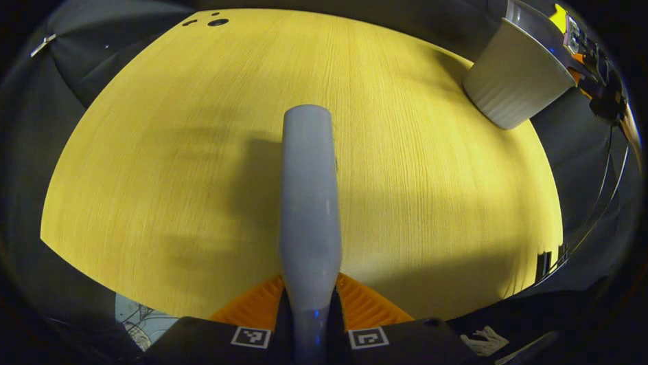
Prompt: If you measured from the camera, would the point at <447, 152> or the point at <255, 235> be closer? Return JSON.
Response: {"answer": "point at <255, 235>"}

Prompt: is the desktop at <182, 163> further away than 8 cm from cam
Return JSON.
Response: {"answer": true}

